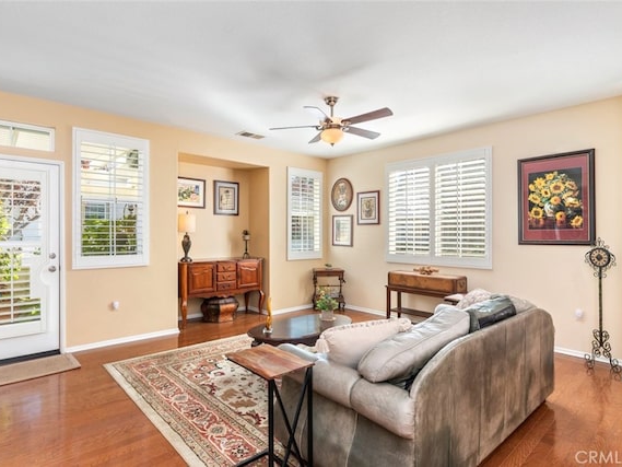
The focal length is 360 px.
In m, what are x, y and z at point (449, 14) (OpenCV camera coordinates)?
(0.89, -1.41, 2.35)

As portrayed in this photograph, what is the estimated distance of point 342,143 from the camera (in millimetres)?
5597

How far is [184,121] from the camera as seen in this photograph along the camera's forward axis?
178 inches

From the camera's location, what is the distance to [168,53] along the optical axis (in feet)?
9.15

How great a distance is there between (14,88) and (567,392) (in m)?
5.80

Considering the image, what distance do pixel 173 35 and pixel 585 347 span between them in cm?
499

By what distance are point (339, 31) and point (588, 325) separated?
156 inches

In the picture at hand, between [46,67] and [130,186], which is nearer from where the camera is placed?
[46,67]

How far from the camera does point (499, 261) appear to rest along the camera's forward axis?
4.63 meters

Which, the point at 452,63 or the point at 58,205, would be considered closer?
the point at 452,63

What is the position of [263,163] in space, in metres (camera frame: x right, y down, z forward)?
(-0.77, -1.14, 5.81)

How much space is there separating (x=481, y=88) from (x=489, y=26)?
3.69 feet

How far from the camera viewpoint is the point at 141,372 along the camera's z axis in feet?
11.1

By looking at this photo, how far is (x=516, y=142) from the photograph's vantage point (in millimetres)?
4472

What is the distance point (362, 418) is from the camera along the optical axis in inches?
67.7

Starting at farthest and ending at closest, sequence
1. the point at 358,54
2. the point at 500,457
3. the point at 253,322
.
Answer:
the point at 253,322 → the point at 358,54 → the point at 500,457

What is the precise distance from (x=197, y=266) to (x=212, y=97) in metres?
2.38

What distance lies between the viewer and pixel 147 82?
3.34m

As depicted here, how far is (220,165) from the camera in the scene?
5.86 metres

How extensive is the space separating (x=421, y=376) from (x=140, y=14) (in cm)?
269

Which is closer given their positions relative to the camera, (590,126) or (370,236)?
(590,126)

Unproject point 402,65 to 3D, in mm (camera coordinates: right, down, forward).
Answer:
(768, -1415, 3043)

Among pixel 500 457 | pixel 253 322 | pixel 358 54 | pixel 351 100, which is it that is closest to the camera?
pixel 500 457
